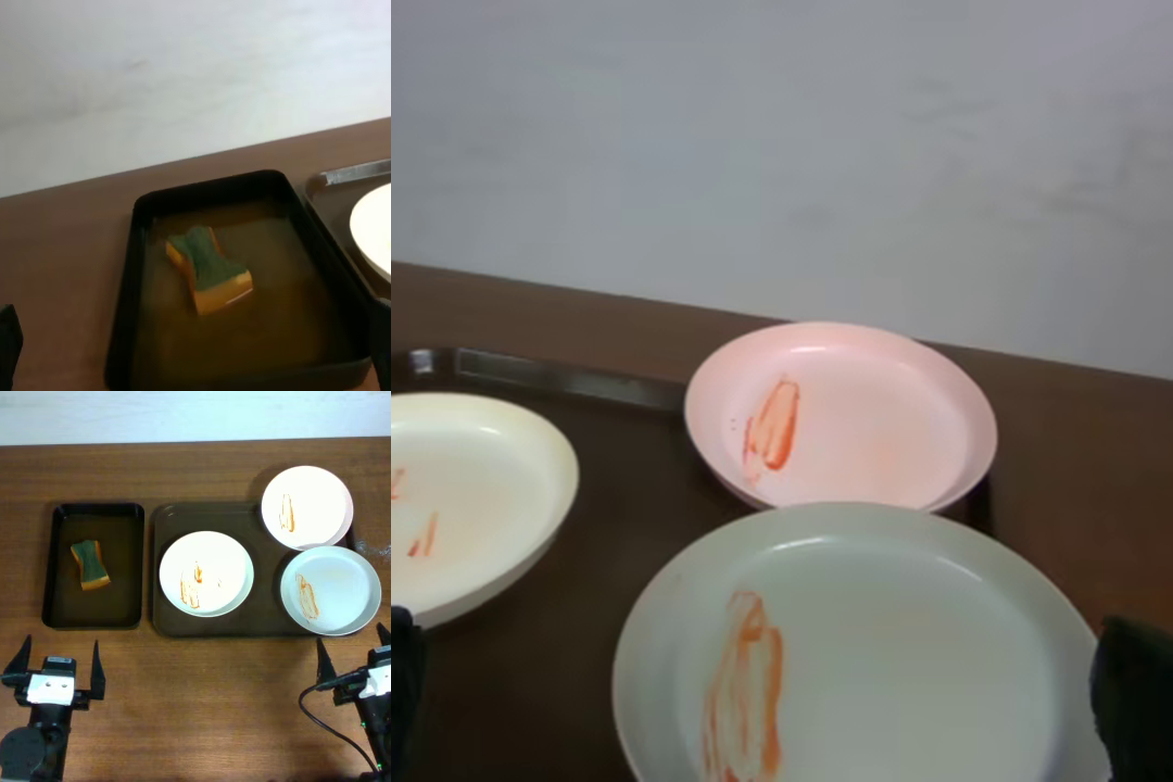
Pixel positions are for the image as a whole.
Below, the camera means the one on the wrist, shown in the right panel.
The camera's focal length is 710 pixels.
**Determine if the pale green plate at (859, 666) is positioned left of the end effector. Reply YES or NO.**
NO

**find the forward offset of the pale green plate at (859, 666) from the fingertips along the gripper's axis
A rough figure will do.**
Approximately 15 cm

